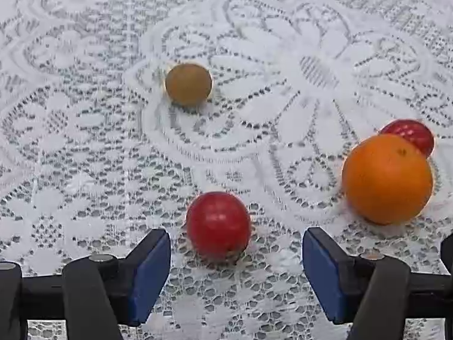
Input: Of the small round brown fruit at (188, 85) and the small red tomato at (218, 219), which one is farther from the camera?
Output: The small round brown fruit
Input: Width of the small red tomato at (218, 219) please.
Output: 2.8 centimeters
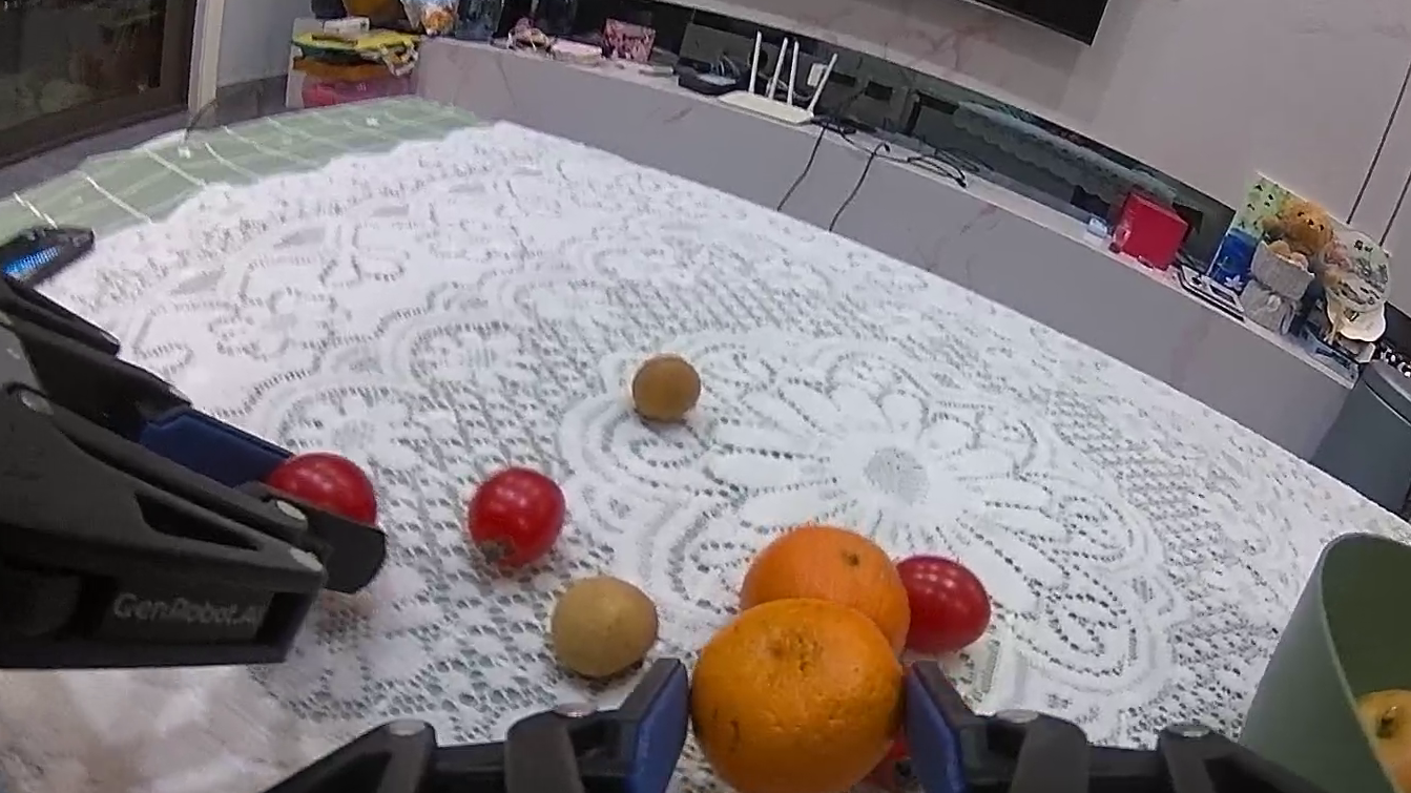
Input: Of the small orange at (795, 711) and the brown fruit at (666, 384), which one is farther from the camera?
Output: The brown fruit
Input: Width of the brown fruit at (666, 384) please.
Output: 2.7 centimeters
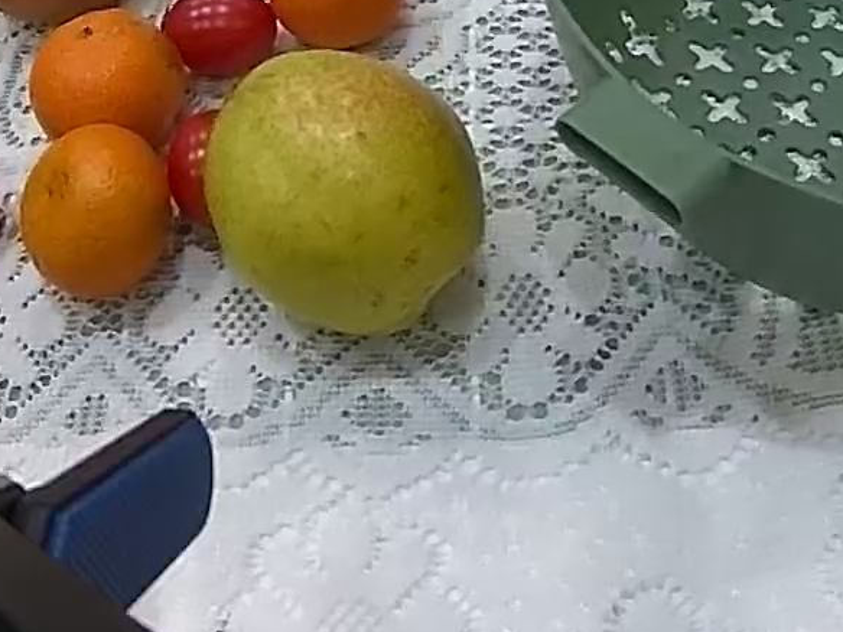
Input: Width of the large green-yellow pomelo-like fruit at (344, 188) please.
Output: 6.7 centimeters
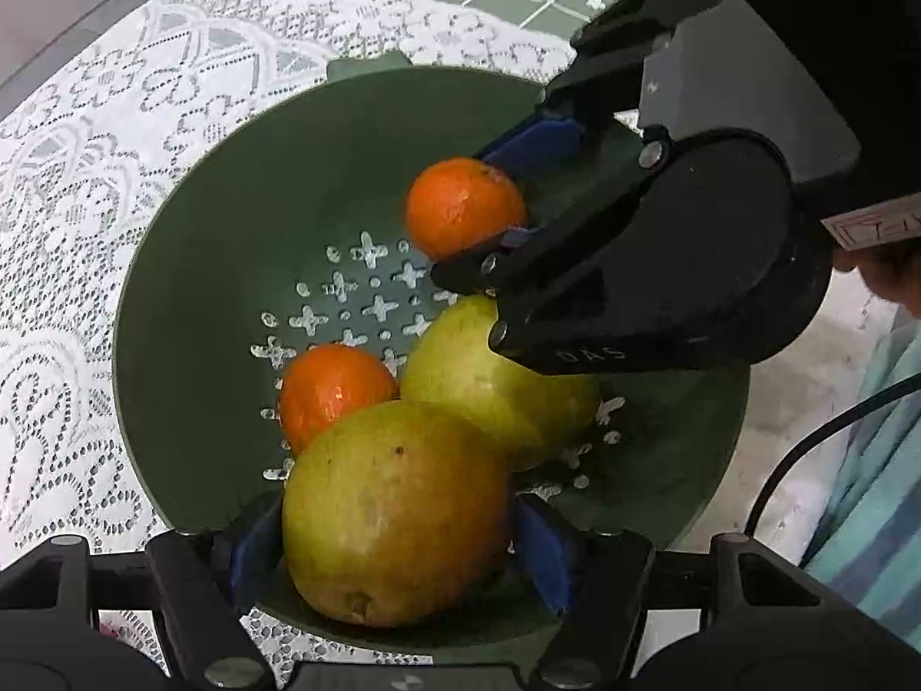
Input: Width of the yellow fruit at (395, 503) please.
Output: 5.5 centimeters
